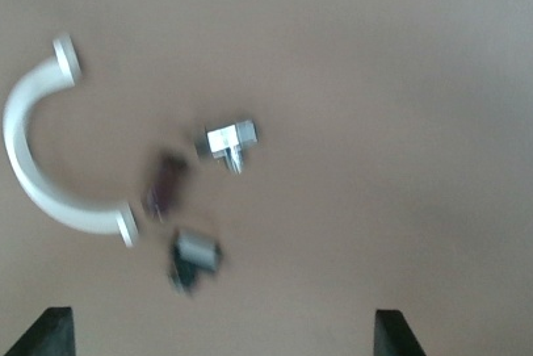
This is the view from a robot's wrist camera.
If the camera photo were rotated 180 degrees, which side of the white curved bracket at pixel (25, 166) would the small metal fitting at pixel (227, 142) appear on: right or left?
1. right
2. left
2.
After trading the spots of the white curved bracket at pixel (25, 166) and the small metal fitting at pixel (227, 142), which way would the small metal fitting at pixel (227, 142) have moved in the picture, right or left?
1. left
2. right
1.
